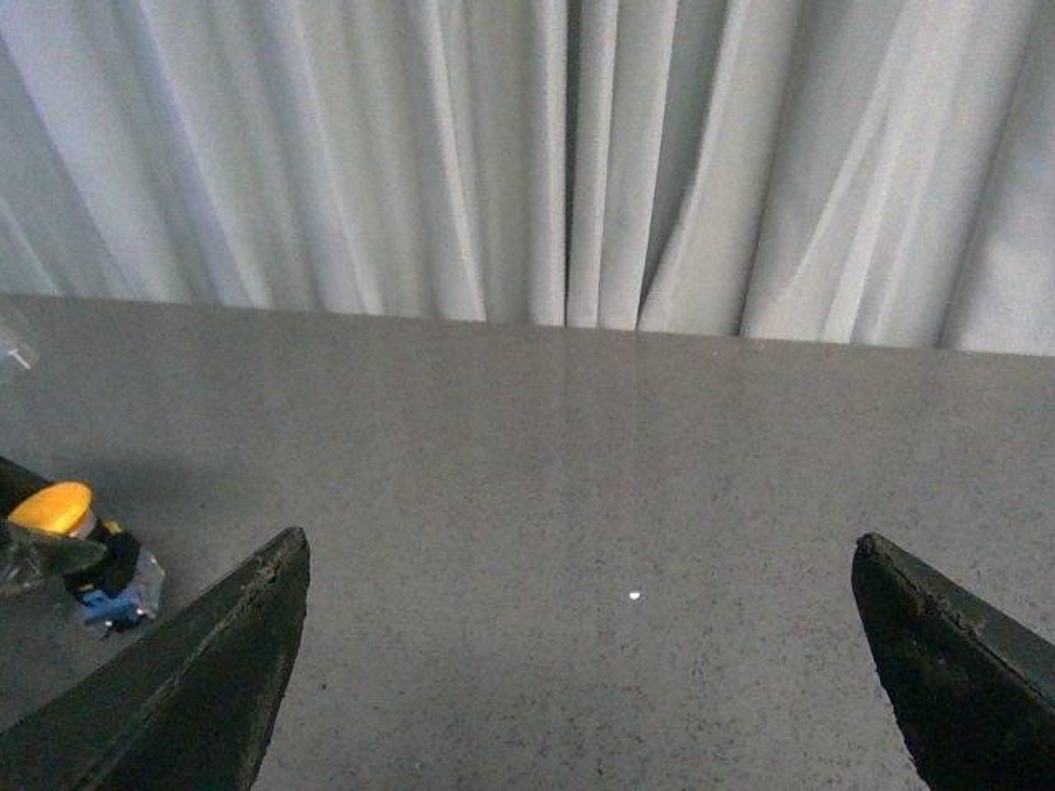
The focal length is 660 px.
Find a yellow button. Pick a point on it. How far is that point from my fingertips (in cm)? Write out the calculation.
Where the fingertips would meet: pixel (579, 550), depth ≈ 10.0 cm
Yellow button: pixel (56, 510), depth ≈ 31.7 cm
Ahead = object depth - fingertip depth = 31.7 - 10.0 = 21.7 cm
Right of the fingertips ≈ -23.7 cm
Down from the fingertips ≈ 3.0 cm
Total distance = √(ahead² + right² + down²) = √(21.7² + (-23.7)² + 3.0²) = 32.3 cm
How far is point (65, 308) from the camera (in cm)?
75.7
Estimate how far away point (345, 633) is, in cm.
36.6
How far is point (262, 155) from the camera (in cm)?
66.3
